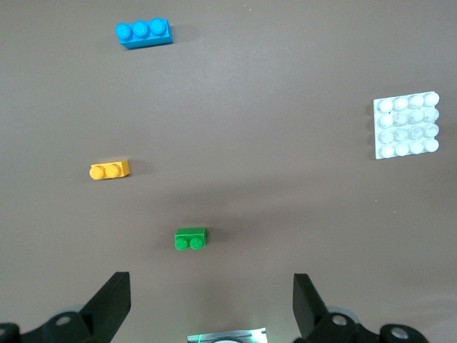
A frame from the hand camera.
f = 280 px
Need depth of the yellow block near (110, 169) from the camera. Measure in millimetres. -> 540 millimetres
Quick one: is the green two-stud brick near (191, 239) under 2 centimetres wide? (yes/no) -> No
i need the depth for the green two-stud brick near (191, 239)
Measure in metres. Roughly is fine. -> 0.58 metres
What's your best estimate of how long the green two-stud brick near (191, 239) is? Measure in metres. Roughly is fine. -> 0.07 metres
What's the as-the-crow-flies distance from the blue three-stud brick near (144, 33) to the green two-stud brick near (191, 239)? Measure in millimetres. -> 407 millimetres
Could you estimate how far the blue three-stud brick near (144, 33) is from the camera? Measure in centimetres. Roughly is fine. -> 50 centimetres
